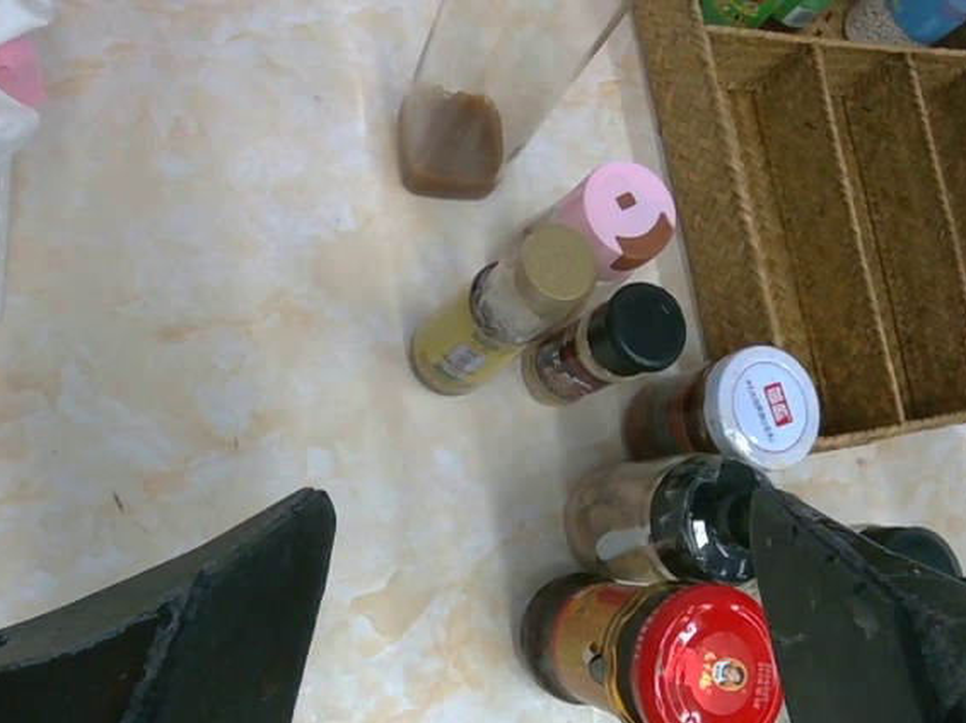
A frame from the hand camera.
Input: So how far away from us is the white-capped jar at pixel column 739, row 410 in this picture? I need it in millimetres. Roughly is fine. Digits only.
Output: 347
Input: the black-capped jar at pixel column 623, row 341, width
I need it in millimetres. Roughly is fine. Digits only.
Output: 35
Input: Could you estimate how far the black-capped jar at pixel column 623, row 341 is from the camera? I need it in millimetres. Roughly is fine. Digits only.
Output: 321
